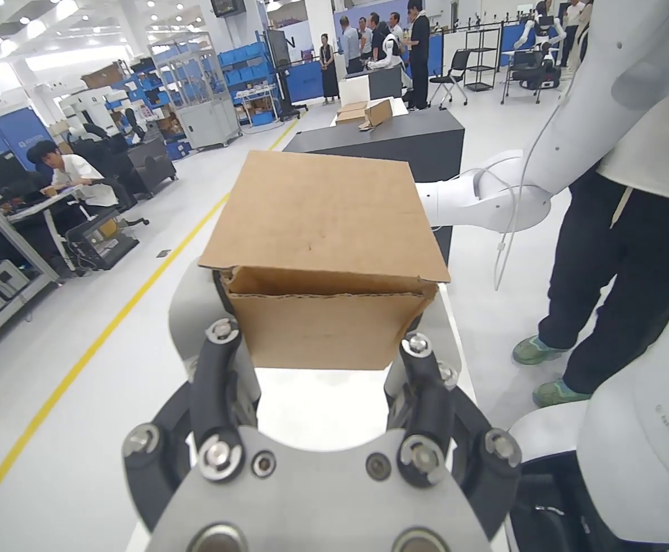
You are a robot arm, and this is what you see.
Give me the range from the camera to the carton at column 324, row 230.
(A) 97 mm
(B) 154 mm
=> (A)
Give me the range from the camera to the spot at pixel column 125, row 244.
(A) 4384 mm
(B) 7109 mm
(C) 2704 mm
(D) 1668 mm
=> (C)
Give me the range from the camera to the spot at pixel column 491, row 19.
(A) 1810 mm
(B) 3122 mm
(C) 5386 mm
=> (C)
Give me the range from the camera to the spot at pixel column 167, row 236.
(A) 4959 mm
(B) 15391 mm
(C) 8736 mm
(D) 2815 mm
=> (D)
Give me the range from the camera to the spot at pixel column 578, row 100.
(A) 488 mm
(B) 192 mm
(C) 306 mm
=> (C)
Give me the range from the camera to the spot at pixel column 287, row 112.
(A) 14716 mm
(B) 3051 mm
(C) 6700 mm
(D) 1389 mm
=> (C)
